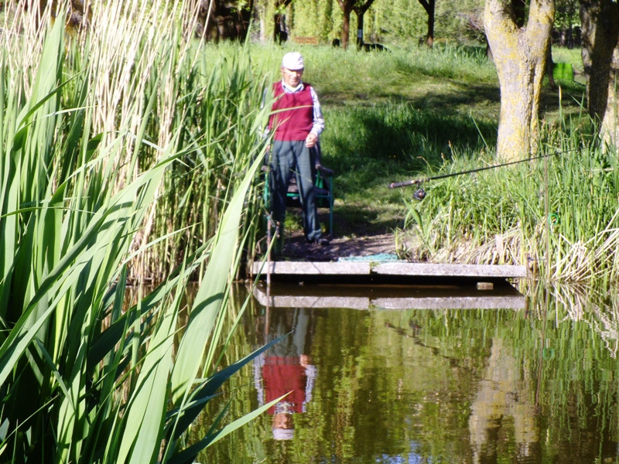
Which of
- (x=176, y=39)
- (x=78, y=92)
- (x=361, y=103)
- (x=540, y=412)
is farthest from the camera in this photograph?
(x=361, y=103)

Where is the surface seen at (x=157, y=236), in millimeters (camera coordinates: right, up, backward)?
(-1131, -32, -12461)

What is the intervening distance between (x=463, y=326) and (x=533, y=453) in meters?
4.51

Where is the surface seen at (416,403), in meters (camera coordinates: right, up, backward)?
(0.51, -0.82, -8.00)

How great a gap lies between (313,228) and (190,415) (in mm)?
12029

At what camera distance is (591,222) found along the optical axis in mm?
13727

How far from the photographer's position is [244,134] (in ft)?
40.7

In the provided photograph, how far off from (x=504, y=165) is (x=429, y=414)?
307 inches

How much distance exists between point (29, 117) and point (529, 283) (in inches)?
411

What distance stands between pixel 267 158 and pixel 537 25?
19.9 ft

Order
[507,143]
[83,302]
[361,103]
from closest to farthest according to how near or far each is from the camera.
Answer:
[83,302], [507,143], [361,103]

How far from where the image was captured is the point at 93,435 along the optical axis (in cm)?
359

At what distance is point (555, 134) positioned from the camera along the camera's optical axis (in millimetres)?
16062

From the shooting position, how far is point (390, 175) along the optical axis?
24.4m

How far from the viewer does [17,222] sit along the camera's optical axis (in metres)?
3.66

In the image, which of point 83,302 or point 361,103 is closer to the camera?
point 83,302

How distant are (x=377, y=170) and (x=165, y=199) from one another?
12875 mm

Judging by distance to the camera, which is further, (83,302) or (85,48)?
(85,48)

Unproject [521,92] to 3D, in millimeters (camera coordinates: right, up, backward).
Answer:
(2380, 1565, -18781)

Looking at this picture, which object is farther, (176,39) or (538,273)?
(538,273)

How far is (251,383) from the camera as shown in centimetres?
823

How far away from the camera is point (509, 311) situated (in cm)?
1229

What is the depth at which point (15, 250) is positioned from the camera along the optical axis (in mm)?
3666
